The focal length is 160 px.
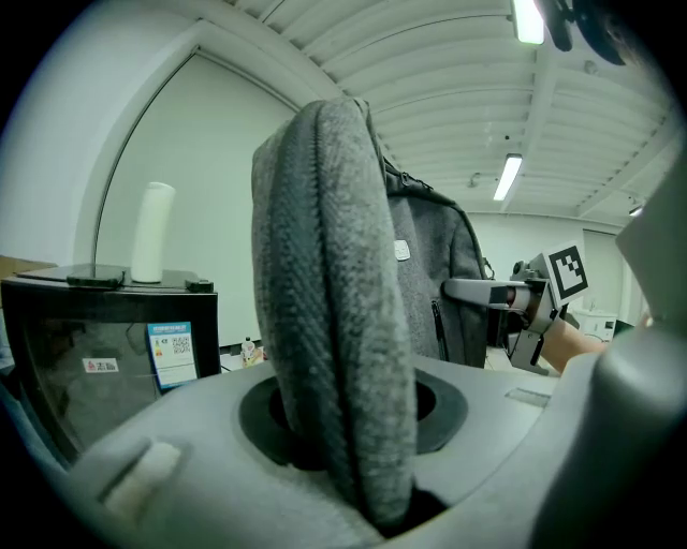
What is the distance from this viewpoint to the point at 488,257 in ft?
9.307

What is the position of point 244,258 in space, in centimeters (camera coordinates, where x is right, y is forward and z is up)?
(-67.1, 98.0, 9.7)

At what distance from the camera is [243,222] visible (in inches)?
37.00

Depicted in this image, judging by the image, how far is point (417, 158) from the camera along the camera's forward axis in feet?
6.559

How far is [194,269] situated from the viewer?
73.3 centimetres

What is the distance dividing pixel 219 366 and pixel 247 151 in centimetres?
126.9

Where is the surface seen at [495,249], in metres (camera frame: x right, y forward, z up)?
(3.265, 2.748, 0.527)

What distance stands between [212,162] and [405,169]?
104.43 inches

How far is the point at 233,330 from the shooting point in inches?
37.05

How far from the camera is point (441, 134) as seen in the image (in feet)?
4.767

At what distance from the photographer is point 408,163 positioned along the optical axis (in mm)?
2152

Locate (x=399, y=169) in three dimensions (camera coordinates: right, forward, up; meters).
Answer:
(0.917, 2.353, 1.729)

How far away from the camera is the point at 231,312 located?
928mm

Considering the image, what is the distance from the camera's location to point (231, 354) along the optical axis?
97.2 cm

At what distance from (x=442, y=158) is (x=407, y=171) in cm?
61.9
